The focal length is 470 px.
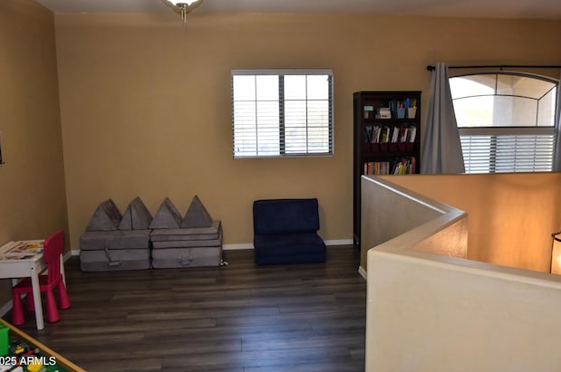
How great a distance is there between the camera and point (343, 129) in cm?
554

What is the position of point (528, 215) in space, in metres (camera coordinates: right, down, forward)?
(2.63, 0.32, 4.94)

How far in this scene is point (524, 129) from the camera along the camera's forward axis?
5.84 meters

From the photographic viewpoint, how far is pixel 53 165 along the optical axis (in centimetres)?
495

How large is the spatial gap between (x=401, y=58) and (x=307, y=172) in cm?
174

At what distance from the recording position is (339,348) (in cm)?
314

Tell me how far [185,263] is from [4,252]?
172 cm

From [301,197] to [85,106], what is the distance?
8.76 feet

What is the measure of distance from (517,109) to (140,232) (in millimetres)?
4762

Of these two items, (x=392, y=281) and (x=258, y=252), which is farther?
(x=258, y=252)

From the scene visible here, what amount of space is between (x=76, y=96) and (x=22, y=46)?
952 millimetres

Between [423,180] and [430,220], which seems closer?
[430,220]

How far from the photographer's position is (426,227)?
7.62 ft

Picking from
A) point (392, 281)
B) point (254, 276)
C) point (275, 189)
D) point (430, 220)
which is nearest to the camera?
point (392, 281)

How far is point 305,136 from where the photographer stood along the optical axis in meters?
5.34

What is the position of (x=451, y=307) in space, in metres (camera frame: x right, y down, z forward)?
(0.59, 0.42, 1.61)

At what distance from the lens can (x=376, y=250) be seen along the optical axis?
1855 mm

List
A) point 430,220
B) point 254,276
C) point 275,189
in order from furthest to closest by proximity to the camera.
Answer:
point 275,189, point 254,276, point 430,220

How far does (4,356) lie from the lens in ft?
8.60

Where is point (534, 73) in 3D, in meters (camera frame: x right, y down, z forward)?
(3.12, -1.38, 5.72)

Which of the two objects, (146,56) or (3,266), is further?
(146,56)

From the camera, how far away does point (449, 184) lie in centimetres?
473

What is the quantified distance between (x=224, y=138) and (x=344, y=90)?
60.2 inches
